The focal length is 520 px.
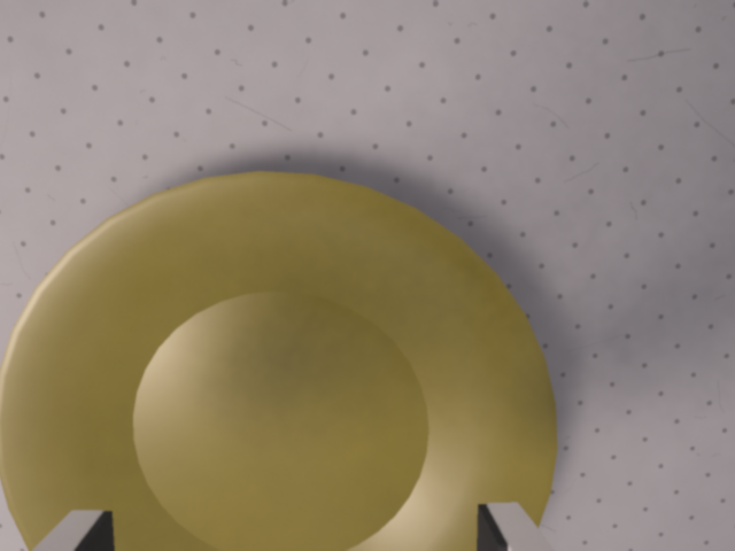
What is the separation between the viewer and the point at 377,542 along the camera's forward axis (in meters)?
0.212

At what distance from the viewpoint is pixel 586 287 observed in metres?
0.201

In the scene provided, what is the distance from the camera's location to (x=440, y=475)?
0.206 meters

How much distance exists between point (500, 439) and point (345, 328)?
70 millimetres

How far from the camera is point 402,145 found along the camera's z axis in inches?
7.33

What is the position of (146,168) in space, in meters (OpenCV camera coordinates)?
(-0.079, -0.039, 0.183)

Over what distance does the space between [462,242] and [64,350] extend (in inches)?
5.65

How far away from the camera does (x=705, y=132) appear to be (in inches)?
7.54

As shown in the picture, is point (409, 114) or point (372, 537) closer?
point (409, 114)

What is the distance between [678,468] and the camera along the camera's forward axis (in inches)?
8.59

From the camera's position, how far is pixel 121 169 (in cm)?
18.2

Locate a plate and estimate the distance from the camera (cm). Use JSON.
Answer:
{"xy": [273, 377], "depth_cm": 19.7}

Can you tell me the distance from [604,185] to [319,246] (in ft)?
0.345

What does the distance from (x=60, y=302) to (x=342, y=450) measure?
11.7 centimetres

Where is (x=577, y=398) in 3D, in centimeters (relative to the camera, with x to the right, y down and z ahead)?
(8.2, 4.8, 21.0)

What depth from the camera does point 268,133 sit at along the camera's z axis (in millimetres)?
183

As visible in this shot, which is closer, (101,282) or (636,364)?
(101,282)
